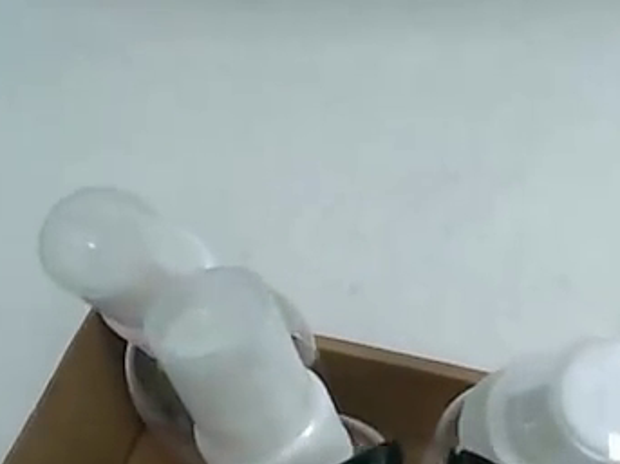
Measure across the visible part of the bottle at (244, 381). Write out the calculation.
Real size: about 1.7 cm
Opposite edges: (190, 411), (296, 354)
Size in the image = sqrt((296 - 190)^2 + (411 - 354)^2) = 120 px
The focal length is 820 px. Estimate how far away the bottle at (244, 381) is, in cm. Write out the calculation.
Distance = focal length * real size / size in the image = 820 * 1.7 / 120 = 11.6 cm
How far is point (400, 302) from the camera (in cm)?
29.1
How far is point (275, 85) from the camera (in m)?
0.348
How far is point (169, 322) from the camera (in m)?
0.111
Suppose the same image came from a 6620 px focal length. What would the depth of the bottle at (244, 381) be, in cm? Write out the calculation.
Distance = focal length * real size / size in the image = 6620 * 1.7 / 120 = 93.8 cm
